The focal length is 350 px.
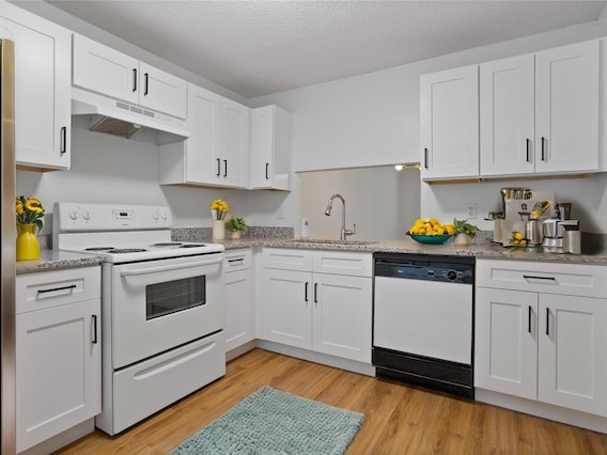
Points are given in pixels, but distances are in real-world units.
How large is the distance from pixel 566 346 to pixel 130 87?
309 cm

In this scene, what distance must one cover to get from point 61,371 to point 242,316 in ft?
4.44

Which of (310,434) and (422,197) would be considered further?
(422,197)

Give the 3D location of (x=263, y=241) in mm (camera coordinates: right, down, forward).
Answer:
(-345, 124, 3053)

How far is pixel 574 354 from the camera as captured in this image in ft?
6.26

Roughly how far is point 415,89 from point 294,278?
6.24 ft

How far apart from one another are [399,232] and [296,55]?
1.72 meters

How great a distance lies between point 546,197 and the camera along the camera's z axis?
93.5 inches

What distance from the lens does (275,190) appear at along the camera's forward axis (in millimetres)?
3705

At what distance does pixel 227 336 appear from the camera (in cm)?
273

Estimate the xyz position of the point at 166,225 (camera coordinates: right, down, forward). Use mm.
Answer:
(-1116, -13, 2883)

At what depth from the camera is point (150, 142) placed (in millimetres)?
2881

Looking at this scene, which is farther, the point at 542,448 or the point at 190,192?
the point at 190,192

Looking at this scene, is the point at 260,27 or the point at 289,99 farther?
the point at 289,99

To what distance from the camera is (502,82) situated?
7.76 ft

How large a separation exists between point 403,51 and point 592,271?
2.04 meters

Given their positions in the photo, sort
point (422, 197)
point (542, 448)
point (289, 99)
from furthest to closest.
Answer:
point (289, 99)
point (422, 197)
point (542, 448)

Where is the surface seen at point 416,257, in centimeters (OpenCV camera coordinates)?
(76, 21, 237)

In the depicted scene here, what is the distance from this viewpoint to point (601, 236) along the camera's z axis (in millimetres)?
2194

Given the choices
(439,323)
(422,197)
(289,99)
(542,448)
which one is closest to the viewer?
(542,448)

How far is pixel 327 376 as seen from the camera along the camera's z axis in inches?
103

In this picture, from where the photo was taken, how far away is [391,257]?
2461 millimetres

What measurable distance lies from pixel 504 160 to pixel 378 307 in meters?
1.32
